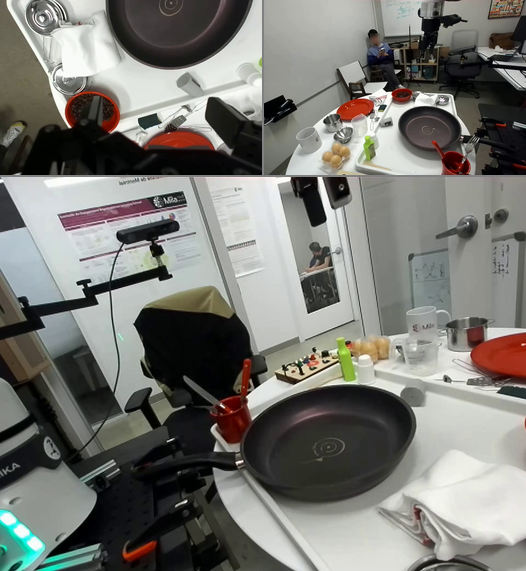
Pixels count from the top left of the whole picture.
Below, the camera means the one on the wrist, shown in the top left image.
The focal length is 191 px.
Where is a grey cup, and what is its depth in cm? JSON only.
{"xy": [190, 85], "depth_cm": 51.3}
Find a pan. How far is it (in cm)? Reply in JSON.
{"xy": [171, 26], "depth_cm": 48.7}
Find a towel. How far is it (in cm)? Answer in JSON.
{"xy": [88, 47], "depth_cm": 48.7}
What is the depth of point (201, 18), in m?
0.474
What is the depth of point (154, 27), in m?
0.491
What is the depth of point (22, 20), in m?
0.497
